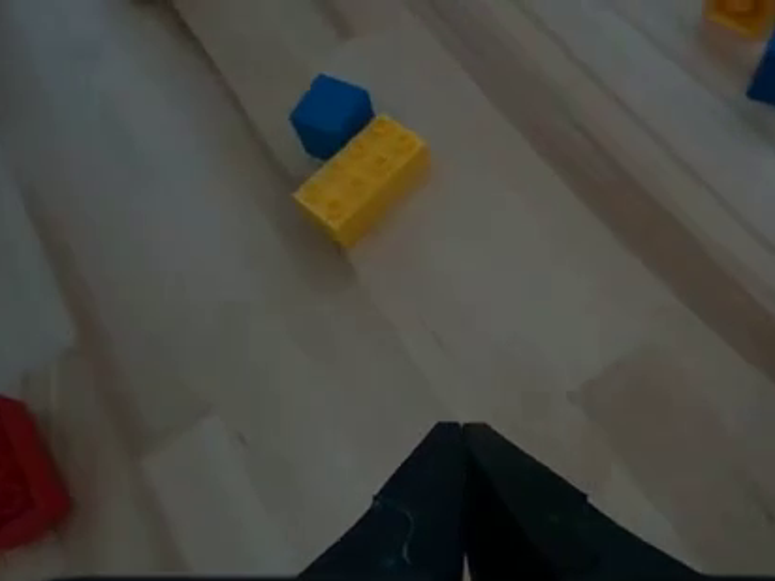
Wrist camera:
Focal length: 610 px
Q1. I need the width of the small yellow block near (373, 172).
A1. 3.5 centimetres

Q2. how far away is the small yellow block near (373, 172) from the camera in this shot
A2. 29.6 centimetres

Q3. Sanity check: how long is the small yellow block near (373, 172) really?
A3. 6.4 centimetres

